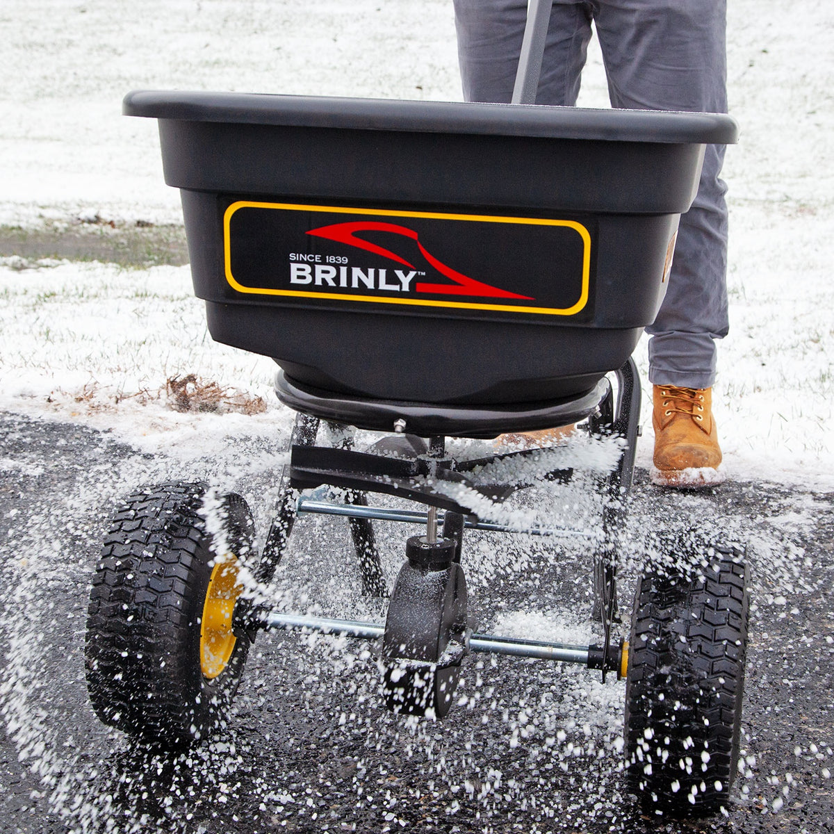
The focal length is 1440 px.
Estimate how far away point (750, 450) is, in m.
2.811
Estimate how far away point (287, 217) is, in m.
1.533
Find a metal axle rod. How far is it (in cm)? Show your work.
Position in the image: (474, 642)
Endpoints: (250, 616), (627, 655)
Size in pixels = √((627 - 250)² + (655 - 616)²) = 379 px
Physical size ≈ 44.6 cm
Depth = focal length × physical size / size in pixels = 1440 × 44.6 / 379 = 169.5 cm
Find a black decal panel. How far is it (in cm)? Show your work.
Position in the image: (409, 260)
Endpoints: (224, 245), (591, 272)
Size in pixels = √((591 - 224)² + (272 - 245)²) = 368 px
Physical size ≈ 39.1 cm
Depth = focal length × physical size / size in pixels = 1440 × 39.1 / 368 = 153.0 cm
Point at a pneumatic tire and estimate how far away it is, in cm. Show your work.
Position in the image: (687, 680)
Endpoints: (675, 816), (697, 548)
Size in pixels = √((697 - 675)² + (816 - 548)²) = 269 px
Physical size ≈ 29.8 cm
Depth = focal length × physical size / size in pixels = 1440 × 29.8 / 269 = 159.5 cm
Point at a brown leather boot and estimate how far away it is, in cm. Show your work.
Position in the image: (684, 438)
Endpoints: (677, 386), (691, 488)
Size in pixels = √((691 - 677)² + (488 - 386)²) = 103 px
Physical size ≈ 18.0 cm
Depth = focal length × physical size / size in pixels = 1440 × 18.0 / 103 = 251.7 cm
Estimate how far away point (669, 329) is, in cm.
244.1
